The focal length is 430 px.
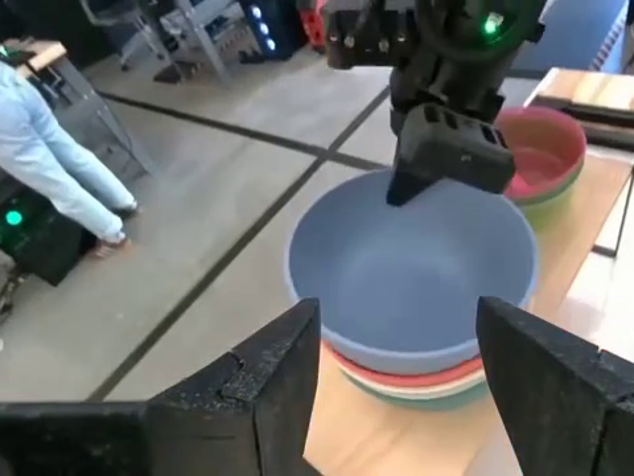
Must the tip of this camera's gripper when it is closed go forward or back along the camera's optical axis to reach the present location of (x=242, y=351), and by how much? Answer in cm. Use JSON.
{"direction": "back", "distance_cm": 3.1}

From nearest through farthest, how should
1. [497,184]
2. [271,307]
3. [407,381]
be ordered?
[497,184], [407,381], [271,307]

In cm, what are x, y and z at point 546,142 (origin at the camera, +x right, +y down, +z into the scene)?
(22.6, -9.4, 40.0)

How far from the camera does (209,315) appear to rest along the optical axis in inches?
67.86

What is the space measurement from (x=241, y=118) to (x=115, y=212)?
962 mm

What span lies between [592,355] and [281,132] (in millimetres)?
2503

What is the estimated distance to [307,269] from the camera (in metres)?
0.28

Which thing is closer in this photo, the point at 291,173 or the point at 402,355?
the point at 402,355

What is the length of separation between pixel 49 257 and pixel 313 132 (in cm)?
142.4

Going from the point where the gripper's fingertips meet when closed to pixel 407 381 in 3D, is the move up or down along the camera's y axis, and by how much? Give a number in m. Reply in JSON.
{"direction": "down", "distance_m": 0.061}

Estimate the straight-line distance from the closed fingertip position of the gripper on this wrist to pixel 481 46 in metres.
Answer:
0.17

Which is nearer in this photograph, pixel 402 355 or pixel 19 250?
pixel 402 355

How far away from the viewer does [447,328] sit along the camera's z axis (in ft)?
0.89

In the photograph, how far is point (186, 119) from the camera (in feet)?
10.10

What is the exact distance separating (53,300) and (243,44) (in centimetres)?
224.8

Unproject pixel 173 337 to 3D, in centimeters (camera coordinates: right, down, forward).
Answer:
(-55.0, 38.7, 170.9)

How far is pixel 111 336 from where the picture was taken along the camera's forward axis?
1830 millimetres

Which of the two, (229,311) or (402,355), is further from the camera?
(229,311)

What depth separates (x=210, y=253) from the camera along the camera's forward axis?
197.9 centimetres

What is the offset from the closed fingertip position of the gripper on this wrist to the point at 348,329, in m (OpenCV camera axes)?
(0.000, 0.040, 0.172)

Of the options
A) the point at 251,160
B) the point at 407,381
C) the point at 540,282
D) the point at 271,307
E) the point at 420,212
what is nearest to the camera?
the point at 407,381

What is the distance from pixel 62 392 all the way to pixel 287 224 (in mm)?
1083

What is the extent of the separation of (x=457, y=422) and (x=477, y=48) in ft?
0.85

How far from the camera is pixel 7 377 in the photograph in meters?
1.89

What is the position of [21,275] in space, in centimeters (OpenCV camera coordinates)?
(-144.9, 18.7, 224.2)

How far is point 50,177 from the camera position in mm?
1818

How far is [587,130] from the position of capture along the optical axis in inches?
25.49
